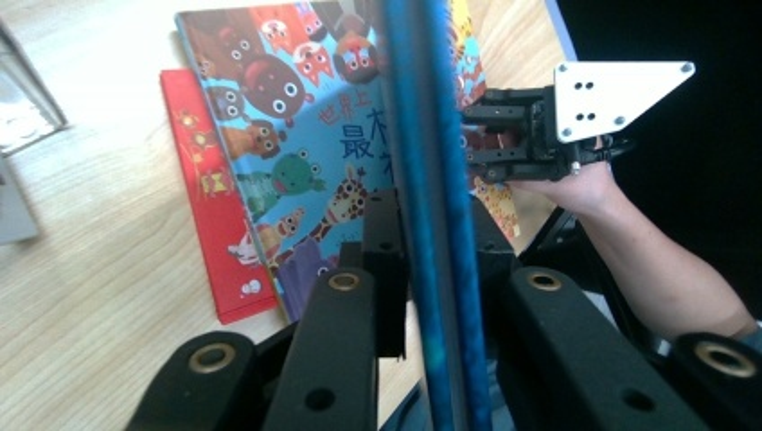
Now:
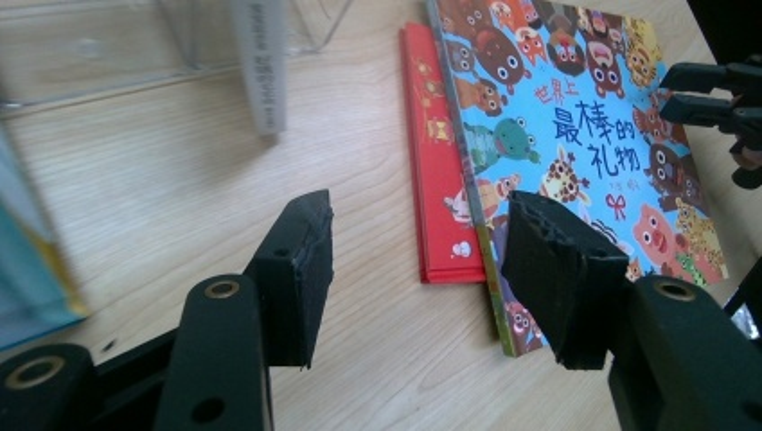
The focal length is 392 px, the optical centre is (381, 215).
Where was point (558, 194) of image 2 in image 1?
[345, 214]
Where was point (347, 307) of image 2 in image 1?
[148, 361]
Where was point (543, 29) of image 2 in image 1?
[329, 38]
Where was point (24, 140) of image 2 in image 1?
out of view
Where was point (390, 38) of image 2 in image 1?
[150, 87]
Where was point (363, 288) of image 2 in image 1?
[162, 341]
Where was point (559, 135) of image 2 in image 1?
[348, 154]
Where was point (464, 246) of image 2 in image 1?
[253, 284]
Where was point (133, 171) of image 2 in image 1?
out of view
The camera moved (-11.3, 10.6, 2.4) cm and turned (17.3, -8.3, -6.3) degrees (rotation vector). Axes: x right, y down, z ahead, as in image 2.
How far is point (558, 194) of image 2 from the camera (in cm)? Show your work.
Match in image 1: (345, 214)
Lens distortion: small
Corrected for the turn = (345, 214) rotated by (-17.3, 8.3, 6.3) degrees = (395, 335)
Parallax in x = 395 - 558 = -163 px
Pixels from centre = 395 - 381 = 14 px
Depth = (focal length * move right - pixels from centre * move ahead) / parallax = (392 * (-11.3) - 14 * 2.4) / (-163) = (-4429.6 - 33.6) / (-163) = -4463.2 / (-163) = 27.4 cm
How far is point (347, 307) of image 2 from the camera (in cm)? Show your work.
Match in image 1: (148, 361)
Lens distortion: small
Corrected for the turn = (148, 361) rotated by (-17.3, 8.3, 6.3) degrees = (167, 470)
Parallax in x = 167 - 347 = -180 px
Pixels from centre = 167 - 381 = -214 px
Depth = (focal length * move right - pixels from centre * move ahead) / parallax = (392 * (-11.3) - (-214) * 2.4) / (-180) = (-4429.6 - (-513.6)) / (-180) = -3916 / (-180) = 21.8 cm
